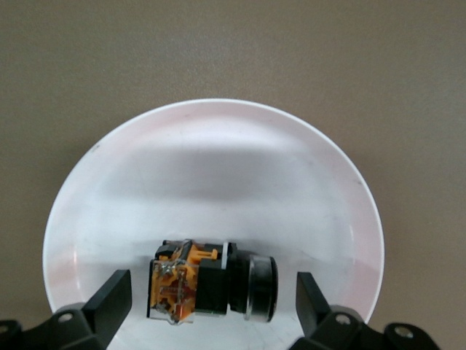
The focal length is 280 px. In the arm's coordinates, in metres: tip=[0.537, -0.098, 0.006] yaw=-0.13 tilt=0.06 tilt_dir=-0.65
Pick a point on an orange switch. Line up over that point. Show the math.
Orange switch: pixel (211, 281)
Where the gripper would land: (216, 278)
Error right in the picture ≈ -0.002 m
Error up in the picture ≈ 0.009 m
Picture right, in the arm's axes = (cos(yaw), sin(yaw)) = (cos(-0.13), sin(-0.13)) = (0.992, -0.130)
Picture up, in the arm's axes = (-sin(yaw), cos(yaw)) = (0.130, 0.992)
Move = error right × picture right + error up × picture up = -0.002 × (0.992, -0.130) + 0.009 × (0.130, 0.992) = (-0.001, 0.009) m
Goal = tip + move = (0.537, -0.098) + (-0.001, 0.009) = (0.536, -0.089) m
Distance to move = √((-0.001)² + 0.009²) = 0.009 m
Lined up before moving (within 0.02 m)? 0.009 < 0.02, so yes
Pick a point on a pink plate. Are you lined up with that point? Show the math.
Pink plate: pixel (218, 153)
Where the gripper would land: (216, 278)
Error right in the picture ≈ 0.003 m
Error up in the picture ≈ 0.073 m
Picture right, in the arm's axes = (cos(yaw), sin(yaw)) = (cos(-0.13), sin(-0.13)) = (0.992, -0.130)
Picture up, in the arm's axes = (-sin(yaw), cos(yaw)) = (0.130, 0.992)
Move = error right × picture right + error up × picture up = 0.003 × (0.992, -0.130) + 0.073 × (0.130, 0.992) = (0.012, 0.072) m
Goal = tip + move = (0.537, -0.098) + (0.012, 0.072) = (0.549, -0.026) m
Distance to move = √(0.012² + 0.072²) = 0.073 m
Lined up (within 0.02 m)? 0.073 ≥ 0.02, so no
